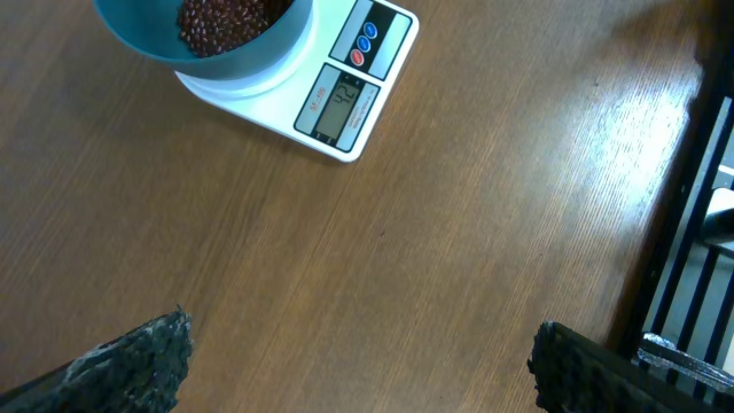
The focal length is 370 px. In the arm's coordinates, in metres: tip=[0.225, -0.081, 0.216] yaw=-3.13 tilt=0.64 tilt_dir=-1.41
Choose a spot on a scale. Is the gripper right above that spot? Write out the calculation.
Scale: pixel (314, 98)
Where the gripper would land: (394, 292)
Error right in the image ~ -0.070 m
Error up in the image ~ 0.169 m
Image right, in the arm's axes = (cos(yaw), sin(yaw)) = (cos(-3.13), sin(-3.13)) = (-1.000, -0.012)
Image up, in the arm's axes = (-sin(yaw), cos(yaw)) = (0.012, -1.000)
Move = error right * image right + error up * image up = -0.070 * (-1.000, -0.012) + 0.169 * (0.012, -1.000) = (0.072, -0.168) m
Target = tip + move = (0.225, -0.081) + (0.072, -0.168) = (0.297, -0.249) m
Length of the move = sqrt(0.072**2 + (-0.168)**2) = 0.183 m
Lined up (within 0.02 m)? 0.183 >= 0.02, so no
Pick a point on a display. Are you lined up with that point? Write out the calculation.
Display: pixel (345, 95)
Where the gripper would land: (394, 292)
Error right in the image ~ -0.043 m
Error up in the image ~ 0.172 m
Image right, in the arm's axes = (cos(yaw), sin(yaw)) = (cos(-3.13), sin(-3.13)) = (-1.000, -0.012)
Image up, in the arm's axes = (-sin(yaw), cos(yaw)) = (0.012, -1.000)
Move = error right * image right + error up * image up = -0.043 * (-1.000, -0.012) + 0.172 * (0.012, -1.000) = (0.045, -0.171) m
Target = tip + move = (0.225, -0.081) + (0.045, -0.171) = (0.270, -0.252) m
Length of the move = sqrt(0.045**2 + (-0.171)**2) = 0.177 m
Lined up (within 0.02 m)? 0.177 >= 0.02, so no
